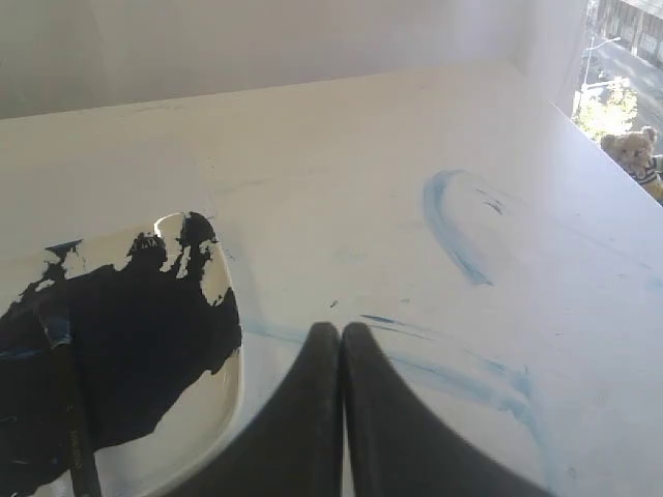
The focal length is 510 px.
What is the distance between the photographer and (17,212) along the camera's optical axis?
50.3 centimetres

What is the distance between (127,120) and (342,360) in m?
0.65

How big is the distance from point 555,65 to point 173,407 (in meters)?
0.75

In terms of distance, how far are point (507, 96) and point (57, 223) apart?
0.50 meters

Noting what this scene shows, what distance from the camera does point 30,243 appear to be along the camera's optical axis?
17.87 inches

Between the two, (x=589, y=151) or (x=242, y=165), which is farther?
(x=242, y=165)

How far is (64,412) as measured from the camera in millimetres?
294

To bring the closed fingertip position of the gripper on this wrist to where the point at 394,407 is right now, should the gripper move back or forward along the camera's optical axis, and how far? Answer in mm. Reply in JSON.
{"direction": "back", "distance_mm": 39}

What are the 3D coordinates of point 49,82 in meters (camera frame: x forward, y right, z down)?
(0.769, -0.419, -0.216)

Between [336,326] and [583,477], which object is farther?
[336,326]

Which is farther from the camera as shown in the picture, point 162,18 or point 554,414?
point 162,18

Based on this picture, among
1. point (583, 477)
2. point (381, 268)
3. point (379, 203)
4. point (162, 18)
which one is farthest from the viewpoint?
point (162, 18)

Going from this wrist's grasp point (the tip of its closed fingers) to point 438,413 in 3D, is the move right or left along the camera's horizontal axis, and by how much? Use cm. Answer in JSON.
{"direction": "right", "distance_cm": 5.7}

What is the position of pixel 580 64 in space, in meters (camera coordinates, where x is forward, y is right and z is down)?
(0.795, 0.386, -0.251)

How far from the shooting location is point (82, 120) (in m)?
0.68

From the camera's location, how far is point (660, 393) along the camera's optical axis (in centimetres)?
27.2

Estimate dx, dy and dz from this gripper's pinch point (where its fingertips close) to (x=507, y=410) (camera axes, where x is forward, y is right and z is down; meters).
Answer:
(0.154, 0.093, 0.064)

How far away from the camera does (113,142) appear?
2.018 feet

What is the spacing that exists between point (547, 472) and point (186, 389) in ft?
0.65

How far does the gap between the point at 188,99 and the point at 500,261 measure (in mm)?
503

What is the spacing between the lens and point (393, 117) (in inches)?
23.24

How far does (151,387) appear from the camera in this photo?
306mm

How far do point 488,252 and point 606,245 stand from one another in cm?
8.2

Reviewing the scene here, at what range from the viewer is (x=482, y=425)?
0.884 ft

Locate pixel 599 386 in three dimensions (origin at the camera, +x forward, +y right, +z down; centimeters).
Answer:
(28.0, 14.6, 8.7)

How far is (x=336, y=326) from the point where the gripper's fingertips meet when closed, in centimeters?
21.8

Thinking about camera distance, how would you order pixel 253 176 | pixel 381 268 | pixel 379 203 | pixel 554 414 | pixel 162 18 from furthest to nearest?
pixel 162 18
pixel 253 176
pixel 379 203
pixel 381 268
pixel 554 414
